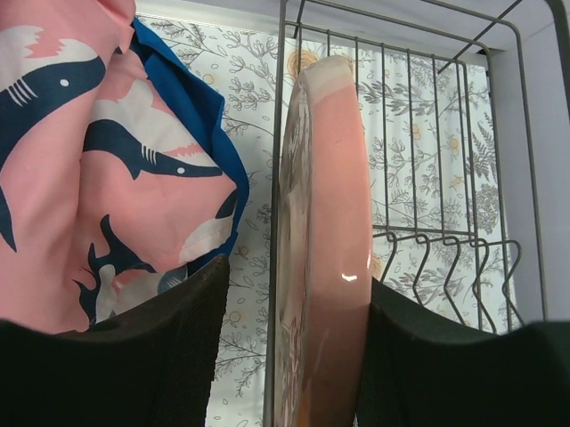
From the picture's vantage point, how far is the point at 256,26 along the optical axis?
0.32m

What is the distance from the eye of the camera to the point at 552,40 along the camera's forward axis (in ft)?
1.32

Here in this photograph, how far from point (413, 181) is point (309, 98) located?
282 millimetres

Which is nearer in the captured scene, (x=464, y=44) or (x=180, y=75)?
(x=180, y=75)

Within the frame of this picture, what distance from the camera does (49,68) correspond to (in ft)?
0.55

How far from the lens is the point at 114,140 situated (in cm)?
20.3

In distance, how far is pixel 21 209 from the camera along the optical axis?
0.532 feet

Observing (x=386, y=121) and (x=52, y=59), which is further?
(x=386, y=121)

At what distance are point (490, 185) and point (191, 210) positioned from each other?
0.37 m

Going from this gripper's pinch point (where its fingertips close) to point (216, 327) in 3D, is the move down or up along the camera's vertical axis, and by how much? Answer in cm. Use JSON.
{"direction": "down", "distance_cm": 1.9}

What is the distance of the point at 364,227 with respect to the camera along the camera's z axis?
9.6cm

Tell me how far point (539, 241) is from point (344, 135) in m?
0.37

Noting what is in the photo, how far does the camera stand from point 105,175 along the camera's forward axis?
19.6cm

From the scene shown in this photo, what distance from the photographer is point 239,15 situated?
318 millimetres

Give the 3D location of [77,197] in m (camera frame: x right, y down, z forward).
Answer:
(-0.109, -0.011, 0.182)

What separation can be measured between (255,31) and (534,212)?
0.38 m

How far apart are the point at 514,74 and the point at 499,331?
0.32 meters

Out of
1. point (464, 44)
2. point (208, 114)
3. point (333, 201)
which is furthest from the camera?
point (464, 44)

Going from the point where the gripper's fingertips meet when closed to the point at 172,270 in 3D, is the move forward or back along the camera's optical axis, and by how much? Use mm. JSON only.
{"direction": "forward", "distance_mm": 79}

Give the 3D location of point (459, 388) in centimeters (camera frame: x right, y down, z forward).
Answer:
(2.5, 2.5, 5.0)

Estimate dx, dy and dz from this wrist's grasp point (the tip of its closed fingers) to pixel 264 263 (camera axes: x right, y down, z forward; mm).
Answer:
(-16, 21, 152)

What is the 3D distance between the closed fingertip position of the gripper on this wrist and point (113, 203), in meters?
0.11

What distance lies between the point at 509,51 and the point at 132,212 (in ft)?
1.63

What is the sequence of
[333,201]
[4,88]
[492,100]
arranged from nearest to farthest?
[333,201] < [4,88] < [492,100]

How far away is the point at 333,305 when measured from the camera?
0.09m

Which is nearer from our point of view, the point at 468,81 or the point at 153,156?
the point at 153,156

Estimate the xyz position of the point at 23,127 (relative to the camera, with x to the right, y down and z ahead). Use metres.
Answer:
(-0.126, -0.043, 0.166)
